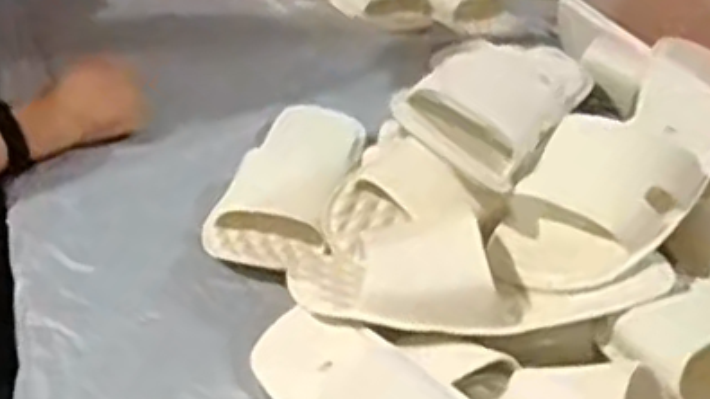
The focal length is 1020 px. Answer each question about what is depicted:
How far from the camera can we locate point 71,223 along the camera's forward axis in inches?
35.34

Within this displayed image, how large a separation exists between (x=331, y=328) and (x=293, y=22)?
2.077 ft

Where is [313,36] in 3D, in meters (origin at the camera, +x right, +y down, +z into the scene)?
(-0.052, -0.199, 1.267)

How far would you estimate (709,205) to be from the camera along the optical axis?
844mm

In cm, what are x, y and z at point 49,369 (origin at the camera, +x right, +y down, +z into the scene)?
(-22.9, 12.7, 74.5)

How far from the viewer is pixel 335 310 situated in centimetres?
75.6

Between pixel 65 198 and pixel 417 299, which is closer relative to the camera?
pixel 417 299

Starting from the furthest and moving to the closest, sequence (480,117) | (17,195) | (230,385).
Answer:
(17,195) → (480,117) → (230,385)

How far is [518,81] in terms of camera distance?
86.7cm

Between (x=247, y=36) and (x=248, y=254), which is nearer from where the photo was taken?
(x=248, y=254)

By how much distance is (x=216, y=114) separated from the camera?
1.064m

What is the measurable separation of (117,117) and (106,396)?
1.224ft

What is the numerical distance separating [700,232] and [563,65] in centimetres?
29.7

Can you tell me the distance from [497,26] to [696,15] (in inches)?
12.13

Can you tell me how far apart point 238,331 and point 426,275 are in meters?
0.156

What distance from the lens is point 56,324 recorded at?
779mm

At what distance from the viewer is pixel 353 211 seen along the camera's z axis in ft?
2.865

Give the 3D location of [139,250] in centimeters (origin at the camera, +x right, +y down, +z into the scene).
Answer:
(-18.6, 4.4, 86.7)

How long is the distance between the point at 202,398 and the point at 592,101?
0.559 metres

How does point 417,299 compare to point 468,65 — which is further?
point 468,65

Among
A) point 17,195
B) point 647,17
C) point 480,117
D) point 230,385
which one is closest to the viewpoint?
point 230,385

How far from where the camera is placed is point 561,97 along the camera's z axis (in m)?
0.980

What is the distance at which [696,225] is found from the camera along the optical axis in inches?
32.89
